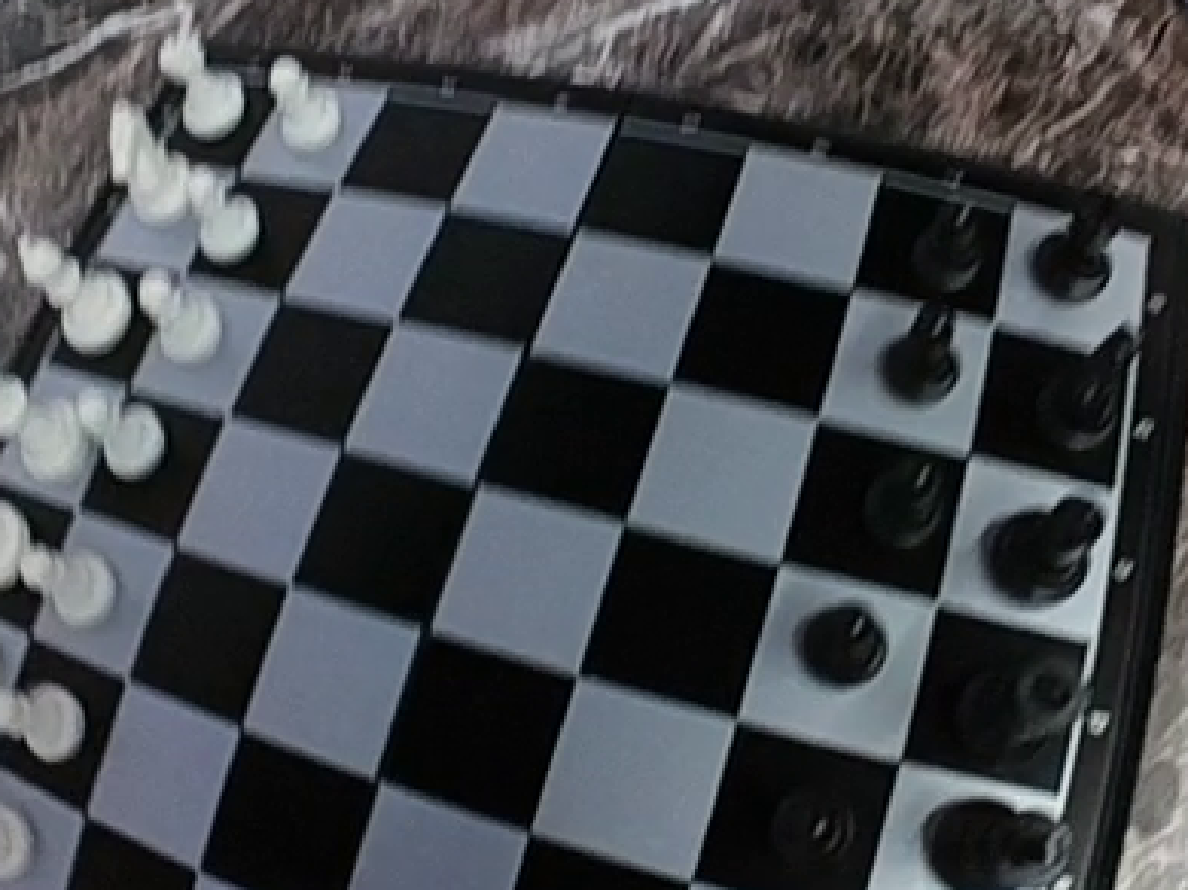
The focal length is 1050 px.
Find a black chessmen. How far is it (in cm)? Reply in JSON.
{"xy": [1040, 547], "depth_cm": 19.5}
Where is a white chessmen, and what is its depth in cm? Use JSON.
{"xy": [214, 96], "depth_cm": 24.4}
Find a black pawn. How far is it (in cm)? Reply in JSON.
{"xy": [918, 364], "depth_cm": 20.8}
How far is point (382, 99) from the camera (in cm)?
24.8
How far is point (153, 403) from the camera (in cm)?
22.0
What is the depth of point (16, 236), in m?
0.26
